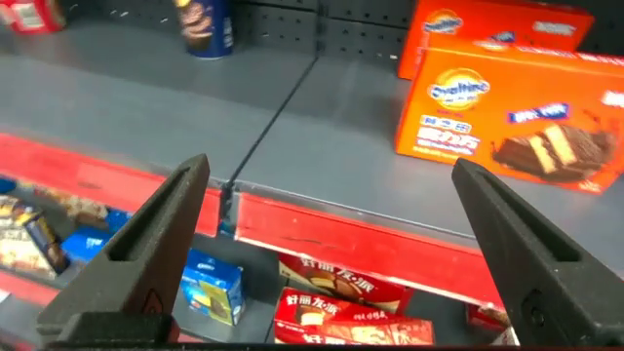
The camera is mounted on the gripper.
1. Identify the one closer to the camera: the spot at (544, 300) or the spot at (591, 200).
Out of the spot at (544, 300) and the spot at (591, 200), closest to the camera is the spot at (544, 300).
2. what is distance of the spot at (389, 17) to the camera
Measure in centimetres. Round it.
The range from the camera to the spot at (389, 17) is 42 centimetres.
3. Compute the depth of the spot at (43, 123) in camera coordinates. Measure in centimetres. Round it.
Relative to the camera, the spot at (43, 123) sits at a depth of 31 centimetres.
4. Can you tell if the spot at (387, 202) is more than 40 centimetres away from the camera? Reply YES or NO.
NO.
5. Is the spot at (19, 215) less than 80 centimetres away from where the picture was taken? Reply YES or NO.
YES.
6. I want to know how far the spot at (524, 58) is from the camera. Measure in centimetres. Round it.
Relative to the camera, the spot at (524, 58) sits at a depth of 23 centimetres.
